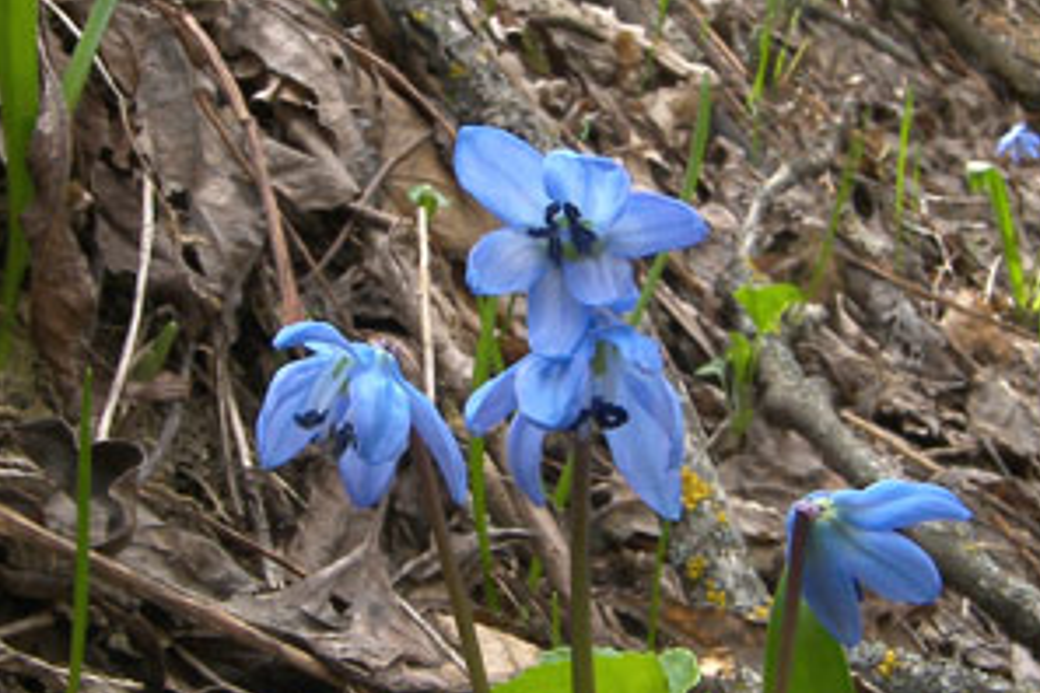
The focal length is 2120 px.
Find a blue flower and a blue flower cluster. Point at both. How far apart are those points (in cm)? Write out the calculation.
Blue flower: pixel (565, 232), depth ≈ 21.4 cm
Blue flower cluster: pixel (579, 379), depth ≈ 20.7 cm
Offset across the image ≈ 1.5 cm
Depth offset = 21.4 - 20.7 = 0.7 cm
Distance = √(offset across the image² + depth offset²) = √(1.5² + 0.7²) = 1.7 cm
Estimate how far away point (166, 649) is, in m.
0.307
